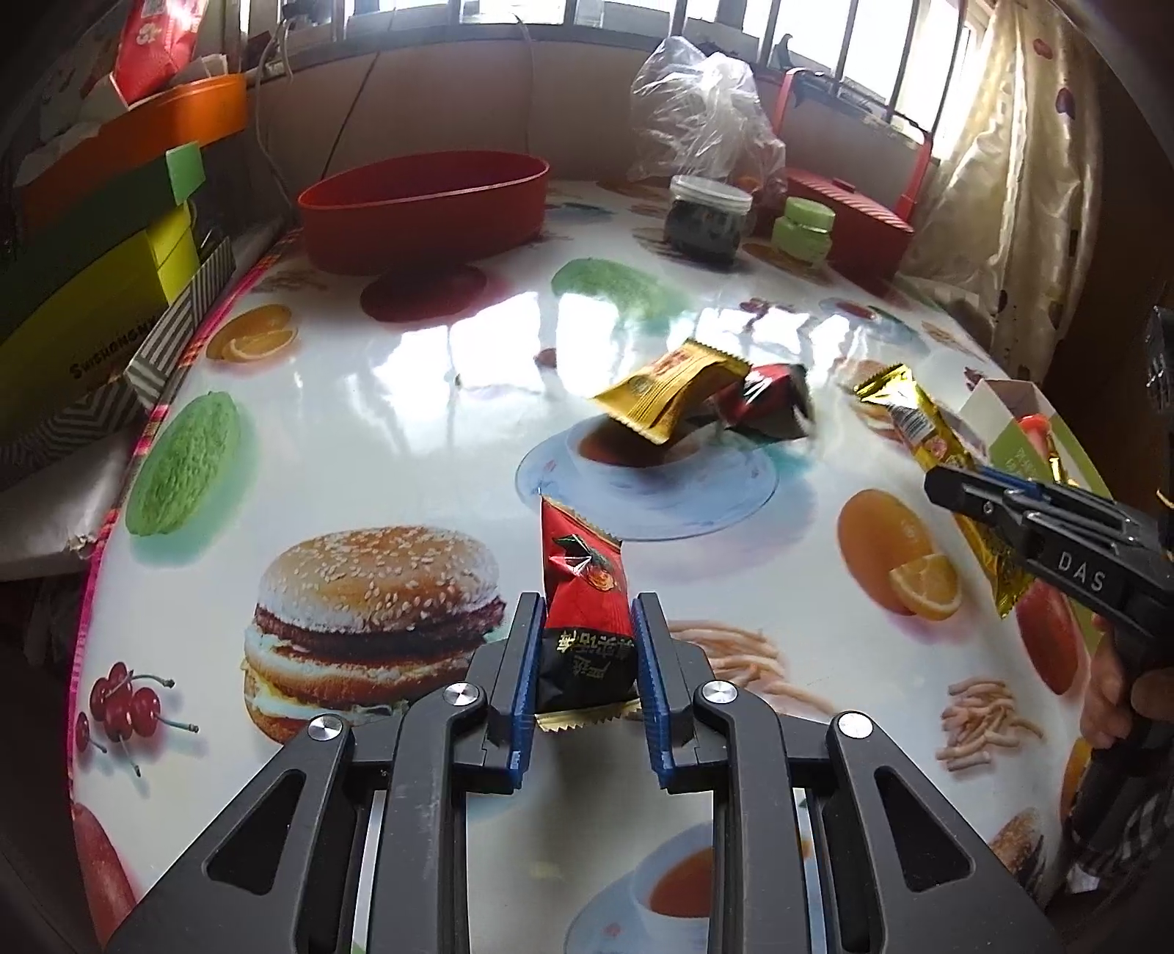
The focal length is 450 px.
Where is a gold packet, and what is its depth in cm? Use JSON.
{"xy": [650, 398], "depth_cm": 18.5}
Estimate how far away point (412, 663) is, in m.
0.125
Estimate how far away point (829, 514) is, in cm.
17.7
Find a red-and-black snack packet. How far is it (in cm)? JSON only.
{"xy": [588, 647], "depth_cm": 10.0}
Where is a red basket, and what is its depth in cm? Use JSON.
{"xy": [422, 210], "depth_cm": 23.8}
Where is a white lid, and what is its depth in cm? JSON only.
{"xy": [723, 197], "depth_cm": 29.1}
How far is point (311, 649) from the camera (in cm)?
12.1
